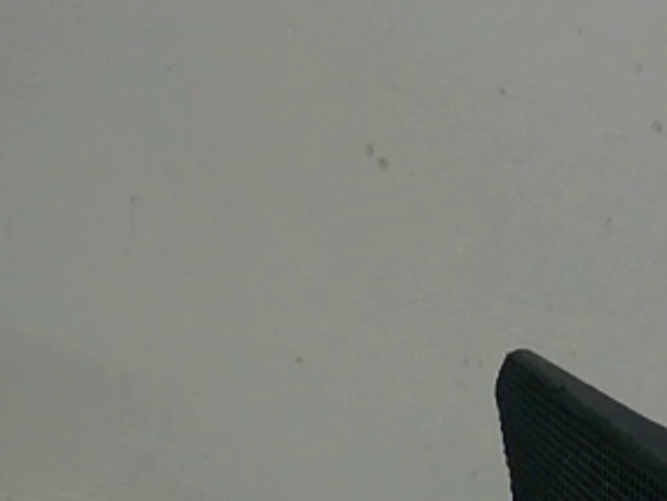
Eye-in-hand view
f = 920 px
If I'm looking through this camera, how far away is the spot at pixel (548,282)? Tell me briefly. That's 20 in.
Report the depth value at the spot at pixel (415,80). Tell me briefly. The camera is 22 in from the spot at pixel (415,80).
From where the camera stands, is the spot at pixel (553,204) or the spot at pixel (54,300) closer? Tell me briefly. Should be the spot at pixel (54,300).
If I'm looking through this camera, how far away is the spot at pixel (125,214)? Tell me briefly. It's roughly 19 in from the lens.
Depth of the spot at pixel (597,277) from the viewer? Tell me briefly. It's roughly 20 in from the lens.
